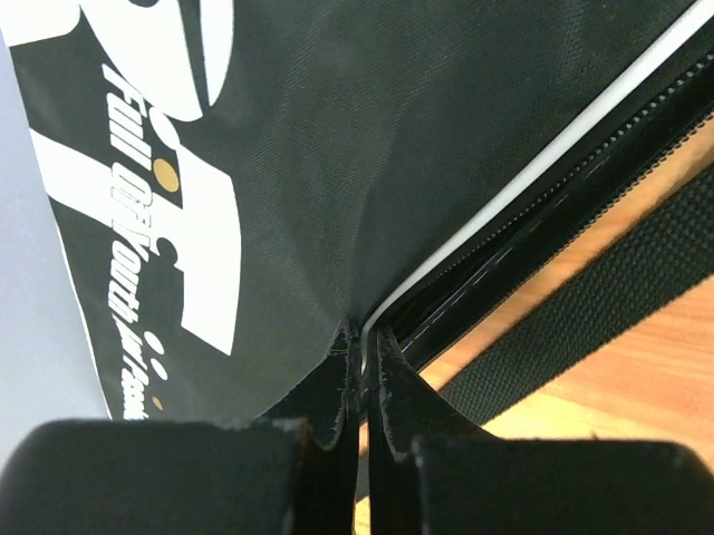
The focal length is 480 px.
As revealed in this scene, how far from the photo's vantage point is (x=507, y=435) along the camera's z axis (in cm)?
15.2

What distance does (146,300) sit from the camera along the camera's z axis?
20.9 cm

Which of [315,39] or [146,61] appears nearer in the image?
[315,39]

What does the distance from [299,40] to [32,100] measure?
0.118m

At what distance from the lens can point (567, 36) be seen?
0.083 meters

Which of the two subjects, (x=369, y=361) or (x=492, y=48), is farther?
(x=369, y=361)

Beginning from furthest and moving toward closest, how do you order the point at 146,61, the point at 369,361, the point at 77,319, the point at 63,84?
the point at 77,319, the point at 63,84, the point at 146,61, the point at 369,361

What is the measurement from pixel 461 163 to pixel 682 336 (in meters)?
0.063

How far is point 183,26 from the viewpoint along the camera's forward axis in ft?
0.401

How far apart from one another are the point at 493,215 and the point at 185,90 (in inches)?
3.54

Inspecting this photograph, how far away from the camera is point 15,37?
0.157 m

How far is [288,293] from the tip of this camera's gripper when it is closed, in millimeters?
29

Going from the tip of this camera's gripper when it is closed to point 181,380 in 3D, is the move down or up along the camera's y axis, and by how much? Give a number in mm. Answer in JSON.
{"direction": "down", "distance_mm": 35}

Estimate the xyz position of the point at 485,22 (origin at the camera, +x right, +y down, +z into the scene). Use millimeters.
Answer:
(24, -46, 89)

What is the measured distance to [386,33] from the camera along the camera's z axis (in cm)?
9.8

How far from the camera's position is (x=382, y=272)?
130mm

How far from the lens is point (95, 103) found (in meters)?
0.156

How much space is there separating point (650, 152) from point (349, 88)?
6.4 centimetres

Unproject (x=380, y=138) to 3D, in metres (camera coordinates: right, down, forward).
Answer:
(0.006, -0.030, 0.112)

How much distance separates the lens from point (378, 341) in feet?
0.400

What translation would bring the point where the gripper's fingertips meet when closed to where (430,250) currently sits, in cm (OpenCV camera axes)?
(1.5, -2.3, -3.0)

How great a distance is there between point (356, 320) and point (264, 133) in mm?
58

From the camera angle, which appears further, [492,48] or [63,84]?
[63,84]

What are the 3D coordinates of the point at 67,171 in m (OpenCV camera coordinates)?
(-0.109, -0.037, 0.184)

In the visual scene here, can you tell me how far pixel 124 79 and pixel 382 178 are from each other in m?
0.086

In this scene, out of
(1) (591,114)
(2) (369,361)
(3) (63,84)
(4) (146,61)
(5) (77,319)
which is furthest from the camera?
(5) (77,319)

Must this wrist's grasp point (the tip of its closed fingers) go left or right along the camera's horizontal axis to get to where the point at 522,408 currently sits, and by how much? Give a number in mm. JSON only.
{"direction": "right", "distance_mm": 47}
